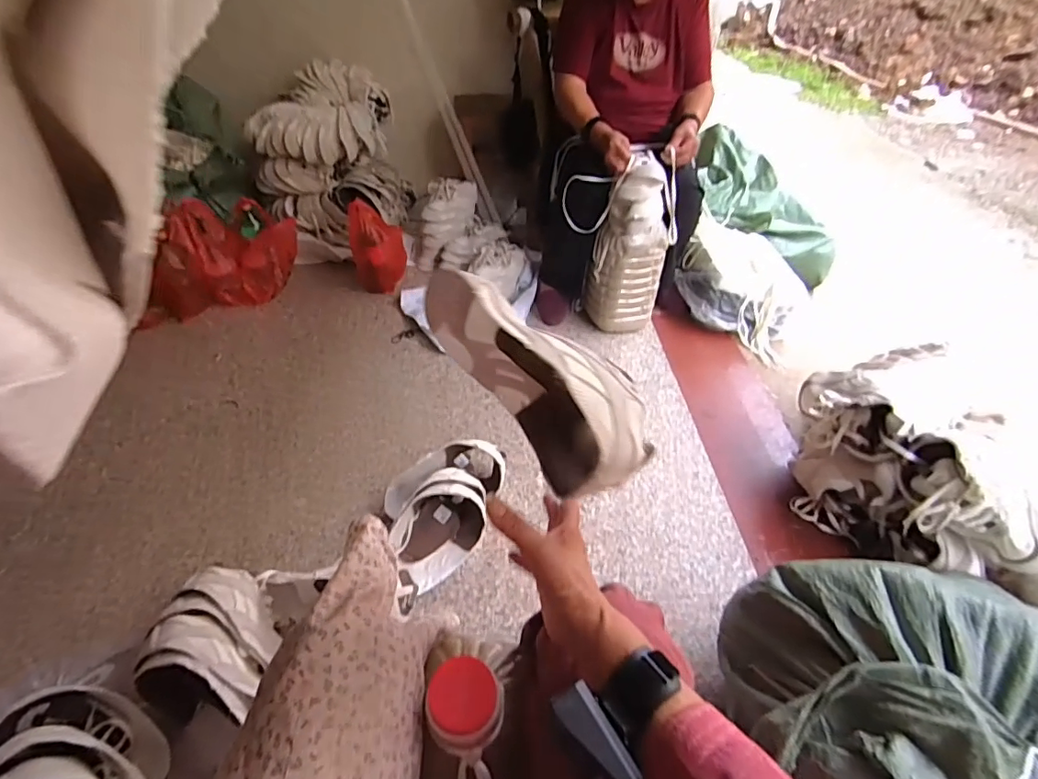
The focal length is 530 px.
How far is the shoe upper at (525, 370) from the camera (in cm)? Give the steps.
Edges: (440, 268), (611, 488)
Real size ≈ 24.1 cm
Apparent size = √((611 − 440)² + (488 − 268)²) = 279 px
Distance = focal length × real size ÷ apparent size = 530 × 24.1 ÷ 279 = 45.8 cm
